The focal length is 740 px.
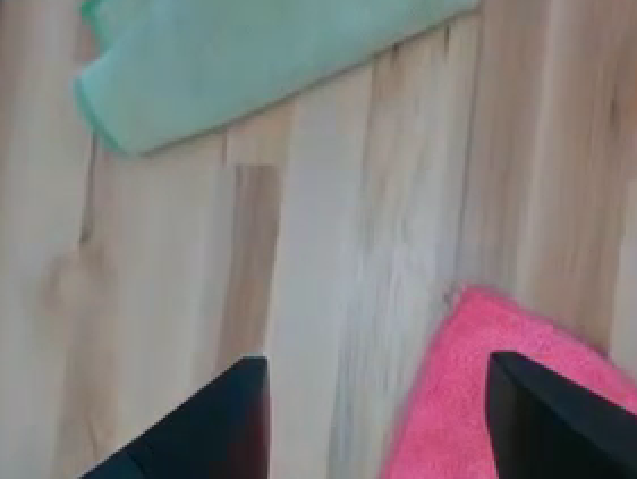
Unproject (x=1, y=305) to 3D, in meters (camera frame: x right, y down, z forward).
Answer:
(-0.205, 0.043, 0.467)

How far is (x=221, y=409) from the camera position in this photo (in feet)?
0.276

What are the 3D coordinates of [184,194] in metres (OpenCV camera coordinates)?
(-0.078, -0.026, 0.428)

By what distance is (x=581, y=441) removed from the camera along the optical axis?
0.076m

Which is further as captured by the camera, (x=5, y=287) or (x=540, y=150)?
(x=5, y=287)

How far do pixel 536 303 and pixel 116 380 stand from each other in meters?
0.244

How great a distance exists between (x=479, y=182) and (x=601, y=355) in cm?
10.1

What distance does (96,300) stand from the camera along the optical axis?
443 millimetres

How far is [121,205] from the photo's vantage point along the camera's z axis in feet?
1.451

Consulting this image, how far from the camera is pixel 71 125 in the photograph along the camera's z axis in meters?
0.459

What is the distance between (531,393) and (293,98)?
13.29 inches

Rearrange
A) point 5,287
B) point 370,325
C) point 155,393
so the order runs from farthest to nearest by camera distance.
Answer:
point 5,287 → point 155,393 → point 370,325

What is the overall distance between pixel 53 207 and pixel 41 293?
5.5 centimetres

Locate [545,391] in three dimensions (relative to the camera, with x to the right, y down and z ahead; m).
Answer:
(0.028, 0.019, 0.090)

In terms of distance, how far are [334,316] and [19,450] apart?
226 mm

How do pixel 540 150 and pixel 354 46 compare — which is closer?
pixel 540 150

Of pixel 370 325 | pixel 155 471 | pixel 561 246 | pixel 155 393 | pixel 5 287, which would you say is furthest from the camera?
pixel 5 287

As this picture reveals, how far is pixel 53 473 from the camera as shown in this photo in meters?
0.444

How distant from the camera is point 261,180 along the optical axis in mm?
412

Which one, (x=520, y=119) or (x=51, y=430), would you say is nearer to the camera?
(x=520, y=119)

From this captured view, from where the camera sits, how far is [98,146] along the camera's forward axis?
0.451 meters

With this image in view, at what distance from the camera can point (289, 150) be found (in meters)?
0.408

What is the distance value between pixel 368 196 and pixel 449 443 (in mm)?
133
